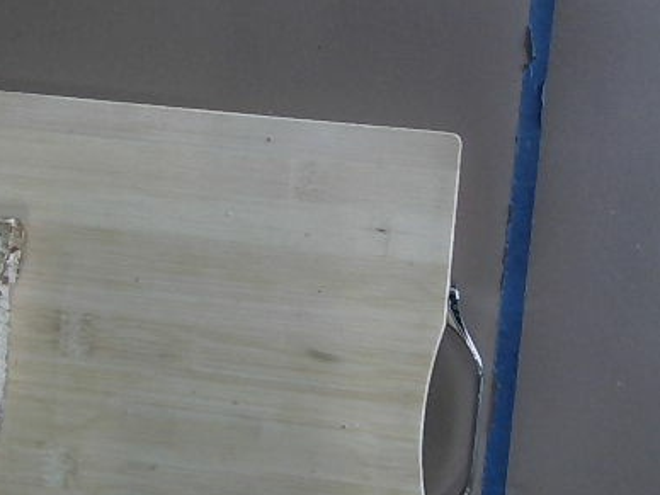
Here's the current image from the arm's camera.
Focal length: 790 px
### If you stretched a string from the surface at (589,19) straight to the surface at (256,140), how long would it be?
1: 6.1 inches
2: 12.0 inches
1

### what is distance of the metal handle at (461,429) to the camera
1: 13.8 inches
2: 8.7 inches
1

### Depth estimate for the surface at (516,220), please.
1: 13.6 inches
2: 25.8 inches
1

### How far does the camera sit from the surface at (256,140)?
1: 26.4 inches
2: 13.4 inches
3: 51.9 inches
2

### I need the actual distance from the surface at (330,80) to the metal handle at (461,429), not the on-screen one.
1: 6.5 inches
2: 10.4 inches
3: 4.0 inches
4: 16.9 inches
1

### Work out how far the surface at (393,240) is from the camera's viewpoint.
1: 58.2 inches
2: 121.7 inches
3: 27.8 inches
4: 13.3 inches
4

### So how far away from us is the surface at (160,334) in this picture?
1: 13.6 inches
2: 23.2 inches
1

### Does the surface at (589,19) lie beyond 10 inches of the camera?
1: No
2: Yes
2

